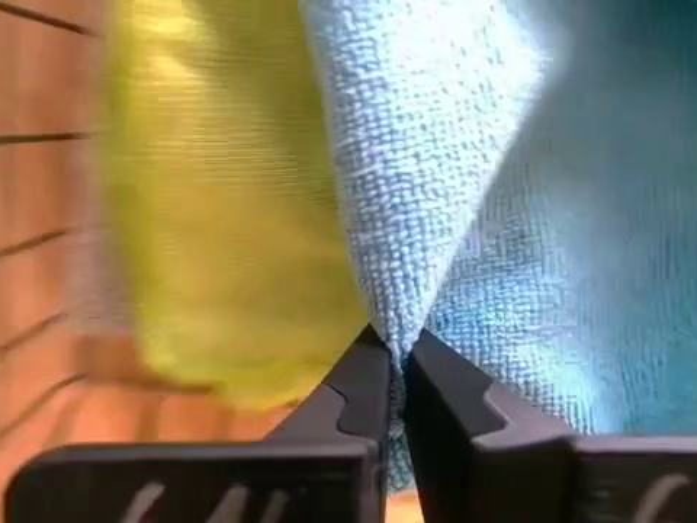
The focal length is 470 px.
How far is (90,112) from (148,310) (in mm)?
65

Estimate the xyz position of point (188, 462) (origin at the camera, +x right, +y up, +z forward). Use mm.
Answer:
(-12, -15, 34)

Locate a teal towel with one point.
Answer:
(562,218)

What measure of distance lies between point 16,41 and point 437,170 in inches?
4.96

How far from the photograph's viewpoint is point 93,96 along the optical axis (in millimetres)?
141

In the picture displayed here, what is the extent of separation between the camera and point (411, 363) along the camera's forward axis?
0.286 ft

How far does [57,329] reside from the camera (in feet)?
0.53

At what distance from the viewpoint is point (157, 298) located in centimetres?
15.9

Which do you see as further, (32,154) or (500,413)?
(32,154)

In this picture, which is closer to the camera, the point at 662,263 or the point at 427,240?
the point at 427,240

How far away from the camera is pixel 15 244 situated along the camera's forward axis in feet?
0.49

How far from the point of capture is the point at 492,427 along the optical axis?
0.200 ft

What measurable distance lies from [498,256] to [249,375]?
0.10m

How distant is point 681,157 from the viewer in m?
0.15

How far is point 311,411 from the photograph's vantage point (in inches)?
2.56

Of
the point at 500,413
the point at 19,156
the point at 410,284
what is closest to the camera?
the point at 500,413

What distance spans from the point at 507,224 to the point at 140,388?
14.3 cm

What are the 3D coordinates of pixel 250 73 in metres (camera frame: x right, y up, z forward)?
(-0.030, 0.057, 0.143)
